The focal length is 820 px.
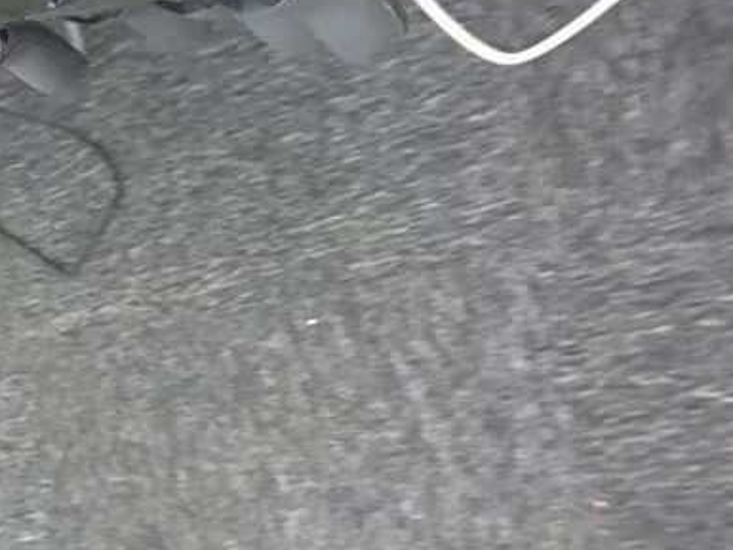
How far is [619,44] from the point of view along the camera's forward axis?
610mm

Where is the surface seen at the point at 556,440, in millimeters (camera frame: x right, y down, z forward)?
(131, 118, 615)

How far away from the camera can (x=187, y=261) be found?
717mm

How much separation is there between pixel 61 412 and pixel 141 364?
0.109 m

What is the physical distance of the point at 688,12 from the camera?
23.53 inches

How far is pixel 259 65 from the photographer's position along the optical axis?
0.699 metres

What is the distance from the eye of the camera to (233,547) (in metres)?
0.696

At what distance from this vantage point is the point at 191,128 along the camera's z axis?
0.720 m

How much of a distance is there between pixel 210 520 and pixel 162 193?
11.67 inches

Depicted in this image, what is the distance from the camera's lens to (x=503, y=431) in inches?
24.68

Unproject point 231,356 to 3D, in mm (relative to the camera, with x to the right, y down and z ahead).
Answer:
(-117, 70, 700)

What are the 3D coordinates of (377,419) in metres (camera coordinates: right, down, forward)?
(0.007, 0.114, 0.657)

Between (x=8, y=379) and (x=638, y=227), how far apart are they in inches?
23.14

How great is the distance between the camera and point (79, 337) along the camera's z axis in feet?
2.484

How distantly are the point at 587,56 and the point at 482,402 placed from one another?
0.827 feet

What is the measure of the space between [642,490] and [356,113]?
1.125ft

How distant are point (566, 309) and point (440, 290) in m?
0.089

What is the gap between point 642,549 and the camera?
59.5cm
